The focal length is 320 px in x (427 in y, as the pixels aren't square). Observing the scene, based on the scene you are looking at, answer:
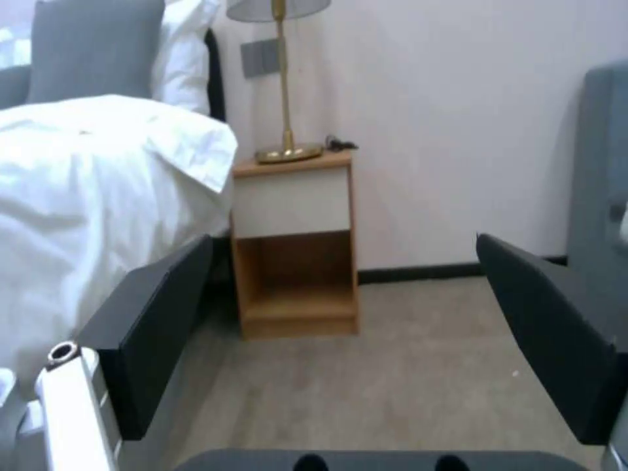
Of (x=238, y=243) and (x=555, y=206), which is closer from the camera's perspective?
(x=238, y=243)

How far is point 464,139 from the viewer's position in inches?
47.59

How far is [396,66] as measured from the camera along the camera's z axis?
1181 millimetres

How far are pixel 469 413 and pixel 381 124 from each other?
0.806 metres

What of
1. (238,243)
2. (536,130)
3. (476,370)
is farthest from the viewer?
(536,130)

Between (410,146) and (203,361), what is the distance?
3.085 ft

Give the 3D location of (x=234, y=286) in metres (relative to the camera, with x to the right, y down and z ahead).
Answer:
(-0.357, 0.156, 1.394)

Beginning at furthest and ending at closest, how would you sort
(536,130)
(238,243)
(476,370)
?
1. (536,130)
2. (238,243)
3. (476,370)

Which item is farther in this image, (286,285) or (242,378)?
(286,285)

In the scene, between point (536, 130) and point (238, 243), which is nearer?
point (238, 243)

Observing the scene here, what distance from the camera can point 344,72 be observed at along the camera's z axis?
3.948ft

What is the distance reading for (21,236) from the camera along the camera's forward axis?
388 mm

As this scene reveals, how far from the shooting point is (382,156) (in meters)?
1.254

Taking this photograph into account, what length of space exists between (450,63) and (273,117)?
675 mm

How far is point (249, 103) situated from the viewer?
1.253 metres

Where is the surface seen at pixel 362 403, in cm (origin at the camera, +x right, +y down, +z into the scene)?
(11.7, 31.3, 81.2)

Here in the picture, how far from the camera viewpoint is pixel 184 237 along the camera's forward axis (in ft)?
2.408

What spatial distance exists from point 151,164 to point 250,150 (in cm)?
63.6

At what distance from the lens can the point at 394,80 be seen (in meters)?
1.192

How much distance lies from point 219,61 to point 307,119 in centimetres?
37.5

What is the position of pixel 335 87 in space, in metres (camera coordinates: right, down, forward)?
(0.071, -0.433, 1.218)

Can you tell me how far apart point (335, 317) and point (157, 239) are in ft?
1.983

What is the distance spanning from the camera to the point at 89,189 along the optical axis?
0.507m
